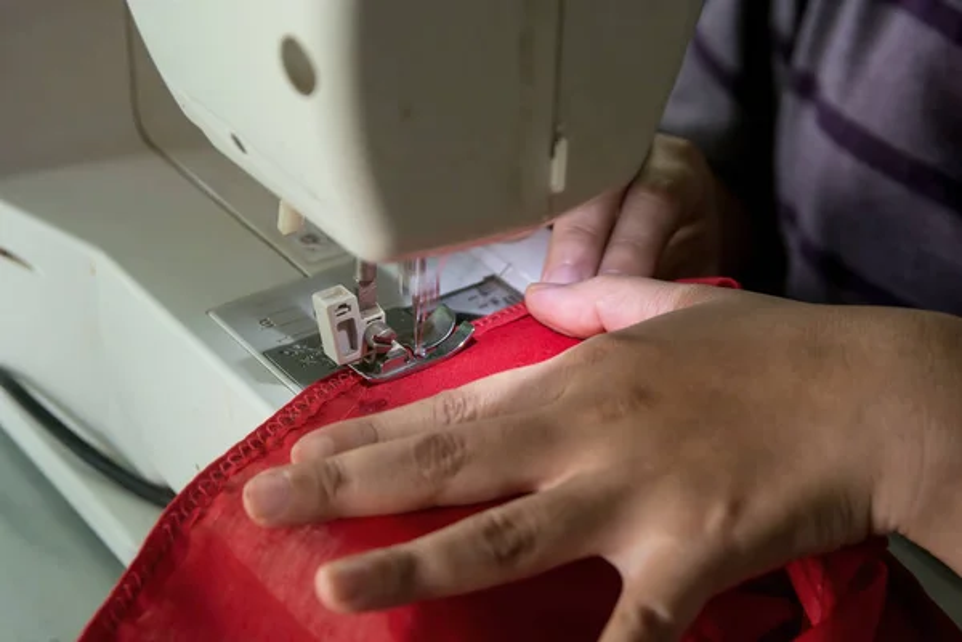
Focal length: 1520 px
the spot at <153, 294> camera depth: 37.8 centimeters
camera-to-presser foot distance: 35.7 centimeters
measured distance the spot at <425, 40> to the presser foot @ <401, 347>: 10.1 centimeters
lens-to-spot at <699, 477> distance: 30.2 centimeters
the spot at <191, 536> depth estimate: 30.9 centimeters
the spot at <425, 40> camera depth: 27.3 centimeters
